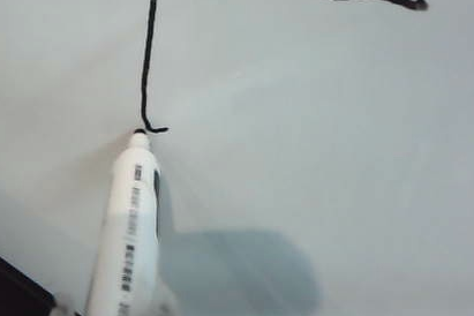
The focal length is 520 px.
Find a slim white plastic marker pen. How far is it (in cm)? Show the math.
Location: (126, 270)
Edge pixels: (97, 259), (157, 267)
Apparent size = √((157 − 97)² + (267 − 259)²) = 61 px
True size ≈ 1.3 cm
Depth = focal length × true size / apparent size = 520 × 1.3 / 61 = 11.1 cm
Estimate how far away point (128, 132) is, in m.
0.190
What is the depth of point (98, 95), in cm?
19.1
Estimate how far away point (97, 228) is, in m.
0.233
